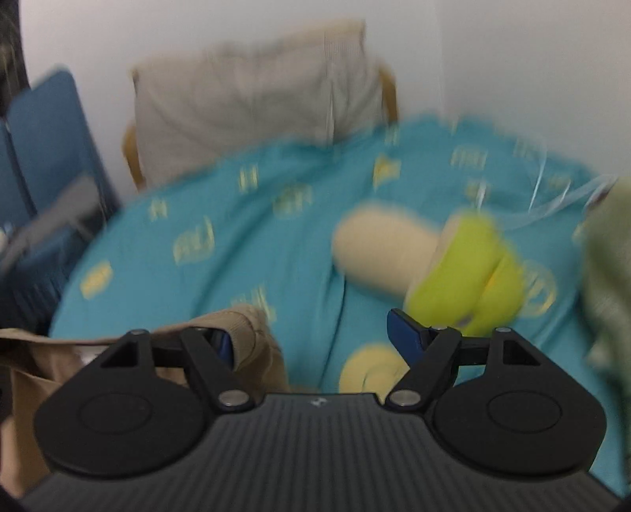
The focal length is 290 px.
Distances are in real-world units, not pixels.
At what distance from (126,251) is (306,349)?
38.3 cm

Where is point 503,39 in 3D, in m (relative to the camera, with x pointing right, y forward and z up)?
(0.525, 0.562, 0.591)

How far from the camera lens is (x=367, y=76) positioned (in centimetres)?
72.5

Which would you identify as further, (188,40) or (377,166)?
(188,40)

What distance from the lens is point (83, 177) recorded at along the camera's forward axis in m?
0.816

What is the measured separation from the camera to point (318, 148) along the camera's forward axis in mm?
650

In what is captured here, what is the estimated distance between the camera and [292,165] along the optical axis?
1.902 feet

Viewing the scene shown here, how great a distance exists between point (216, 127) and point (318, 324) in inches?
23.87

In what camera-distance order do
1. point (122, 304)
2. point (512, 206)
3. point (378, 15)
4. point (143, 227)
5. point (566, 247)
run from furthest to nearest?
point (378, 15) → point (143, 227) → point (512, 206) → point (122, 304) → point (566, 247)

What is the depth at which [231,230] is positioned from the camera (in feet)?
1.363

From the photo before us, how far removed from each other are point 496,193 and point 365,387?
1.251ft

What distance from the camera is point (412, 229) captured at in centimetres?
27.2

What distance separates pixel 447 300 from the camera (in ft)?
0.708

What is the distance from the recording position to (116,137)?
82.4 cm

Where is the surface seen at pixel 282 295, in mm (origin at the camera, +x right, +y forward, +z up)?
(-40, 305, -53)

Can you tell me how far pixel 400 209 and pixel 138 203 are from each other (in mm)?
549
